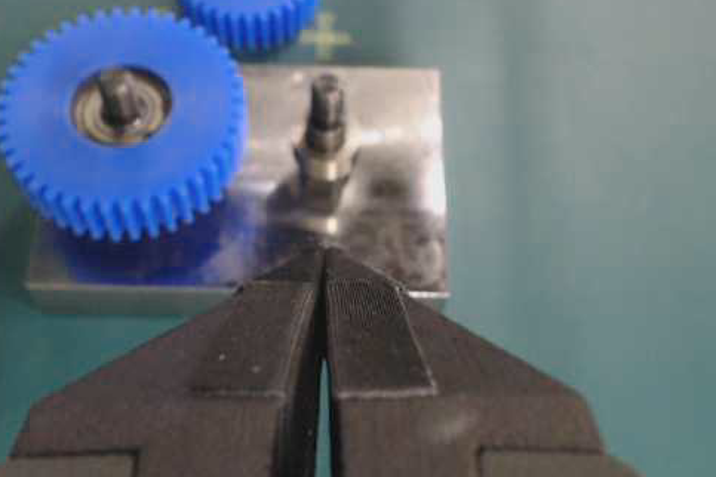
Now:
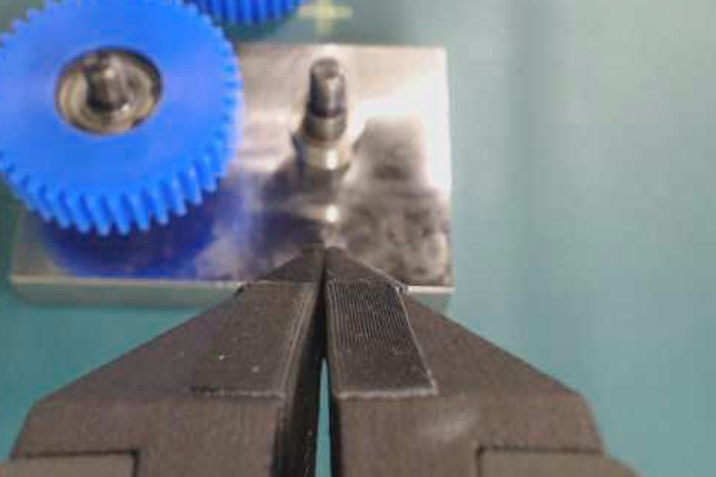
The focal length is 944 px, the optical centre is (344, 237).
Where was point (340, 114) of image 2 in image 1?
[339, 127]
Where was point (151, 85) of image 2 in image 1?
[162, 100]
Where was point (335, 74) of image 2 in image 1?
[335, 89]
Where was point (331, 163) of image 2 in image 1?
[331, 175]
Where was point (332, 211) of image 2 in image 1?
[332, 222]
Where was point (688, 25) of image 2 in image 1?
[671, 48]
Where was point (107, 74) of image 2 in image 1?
[120, 90]
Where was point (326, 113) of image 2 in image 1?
[327, 126]
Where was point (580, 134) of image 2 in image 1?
[568, 150]
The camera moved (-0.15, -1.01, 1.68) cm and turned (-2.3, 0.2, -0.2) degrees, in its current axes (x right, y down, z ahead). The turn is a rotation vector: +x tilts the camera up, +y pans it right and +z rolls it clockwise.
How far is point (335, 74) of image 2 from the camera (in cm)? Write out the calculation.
Same point in image 1: (335, 89)
Lens distortion: small
Corrected for the turn = (335, 89) rotated by (2.3, -0.2, 0.2) degrees = (332, 50)
Parallax in y = 50 - 74 = -24 px
Pixels from centre = 50 - 237 = -187 px
Depth = (focal length * move down - pixels from centre * move ahead) / parallax = (944 * (-1.01) - (-187) * 1.68) / (-24) = (-953.44 - (-314.16)) / (-24) = -639.28 / (-24) = 26.6 cm
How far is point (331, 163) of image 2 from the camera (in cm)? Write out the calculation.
Same point in image 1: (331, 175)
Lens distortion: small
Corrected for the turn = (331, 175) rotated by (2.3, -0.2, 0.2) degrees = (328, 137)
Parallax in y = 137 - 163 = -26 px
Pixels from centre = 137 - 237 = -100 px
Depth = (focal length * move down - pixels from centre * move ahead) / parallax = (944 * (-1.01) - (-100) * 1.68) / (-26) = (-953.44 - (-168)) / (-26) = -785.44 / (-26) = 30.2 cm
